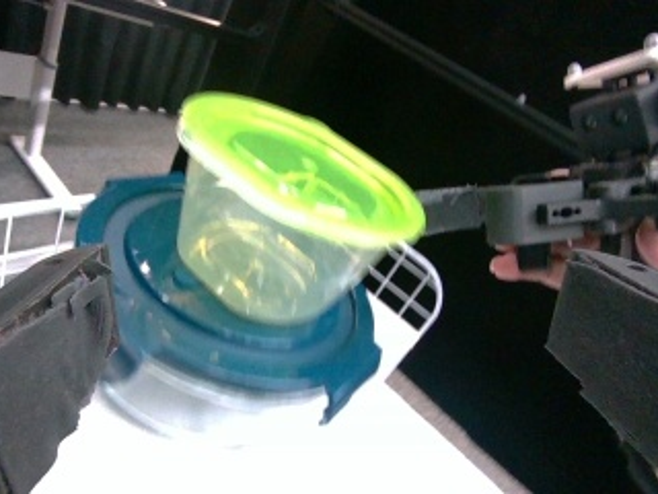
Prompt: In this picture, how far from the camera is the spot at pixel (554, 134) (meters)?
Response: Approx. 1.06 meters

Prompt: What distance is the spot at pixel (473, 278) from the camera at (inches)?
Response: Approx. 47 inches

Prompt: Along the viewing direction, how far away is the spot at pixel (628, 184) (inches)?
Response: Approx. 8 inches

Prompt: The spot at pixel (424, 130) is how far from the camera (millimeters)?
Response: Approx. 1220 millimeters

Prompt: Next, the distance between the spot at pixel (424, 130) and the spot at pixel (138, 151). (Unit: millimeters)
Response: Approx. 1484 millimeters

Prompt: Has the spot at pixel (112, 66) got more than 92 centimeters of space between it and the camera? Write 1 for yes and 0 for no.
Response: 1

